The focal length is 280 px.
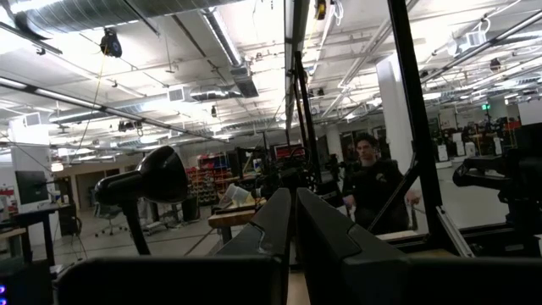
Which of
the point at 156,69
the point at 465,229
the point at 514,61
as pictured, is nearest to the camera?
the point at 465,229

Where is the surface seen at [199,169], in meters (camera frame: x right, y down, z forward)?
(-1.540, 0.316, 5.773)

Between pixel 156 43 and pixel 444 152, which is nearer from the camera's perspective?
pixel 156 43

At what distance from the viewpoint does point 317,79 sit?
18.850 ft

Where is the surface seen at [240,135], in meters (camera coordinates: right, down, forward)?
(-0.706, -0.407, 5.953)

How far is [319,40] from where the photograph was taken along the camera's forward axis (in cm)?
443.5

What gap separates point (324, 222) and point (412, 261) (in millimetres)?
40

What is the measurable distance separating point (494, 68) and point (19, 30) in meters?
7.210

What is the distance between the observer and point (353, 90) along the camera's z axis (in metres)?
5.729

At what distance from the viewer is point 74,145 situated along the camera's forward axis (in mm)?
5220

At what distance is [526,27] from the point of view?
13.928 ft

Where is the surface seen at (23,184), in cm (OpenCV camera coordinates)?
(-317.6, 37.5, 345.7)

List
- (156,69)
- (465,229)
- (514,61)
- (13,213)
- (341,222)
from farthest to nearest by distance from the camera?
(514,61) > (156,69) > (13,213) > (465,229) > (341,222)

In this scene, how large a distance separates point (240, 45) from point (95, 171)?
388.5 cm

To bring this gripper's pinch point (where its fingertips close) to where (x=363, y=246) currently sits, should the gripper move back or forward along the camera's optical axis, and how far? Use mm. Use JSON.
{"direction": "back", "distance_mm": 47}

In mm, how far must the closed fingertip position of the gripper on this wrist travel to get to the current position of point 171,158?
503

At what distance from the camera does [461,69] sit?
17.614ft

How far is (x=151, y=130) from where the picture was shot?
585.6cm

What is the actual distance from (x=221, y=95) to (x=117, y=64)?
190.3cm

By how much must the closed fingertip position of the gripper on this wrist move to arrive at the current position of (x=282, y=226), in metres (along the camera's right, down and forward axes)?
(-0.008, 0.000, -0.037)

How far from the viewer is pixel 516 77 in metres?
5.342

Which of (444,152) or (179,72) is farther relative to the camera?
(444,152)

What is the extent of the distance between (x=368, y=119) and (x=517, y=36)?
270.9 centimetres

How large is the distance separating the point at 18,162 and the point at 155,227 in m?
2.726

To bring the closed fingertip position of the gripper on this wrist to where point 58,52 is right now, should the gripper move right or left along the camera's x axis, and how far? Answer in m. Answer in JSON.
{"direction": "left", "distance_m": 2.442}

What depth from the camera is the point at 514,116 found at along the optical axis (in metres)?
5.307

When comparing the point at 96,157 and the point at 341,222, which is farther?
the point at 96,157
